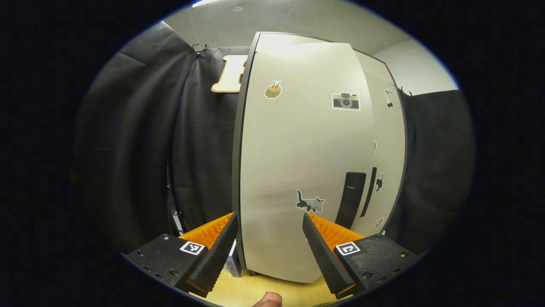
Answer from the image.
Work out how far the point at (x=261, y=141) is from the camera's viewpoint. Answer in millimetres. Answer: 258mm
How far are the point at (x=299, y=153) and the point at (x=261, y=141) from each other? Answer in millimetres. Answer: 79mm
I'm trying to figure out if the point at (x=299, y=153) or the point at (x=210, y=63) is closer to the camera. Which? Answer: The point at (x=299, y=153)
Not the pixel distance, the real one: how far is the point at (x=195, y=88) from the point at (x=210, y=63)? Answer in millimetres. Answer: 206mm
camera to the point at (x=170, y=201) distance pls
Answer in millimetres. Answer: 550mm
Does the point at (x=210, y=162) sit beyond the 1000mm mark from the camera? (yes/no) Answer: No
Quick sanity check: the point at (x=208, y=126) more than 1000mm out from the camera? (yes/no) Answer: No
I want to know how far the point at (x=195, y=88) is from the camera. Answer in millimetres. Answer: 565mm
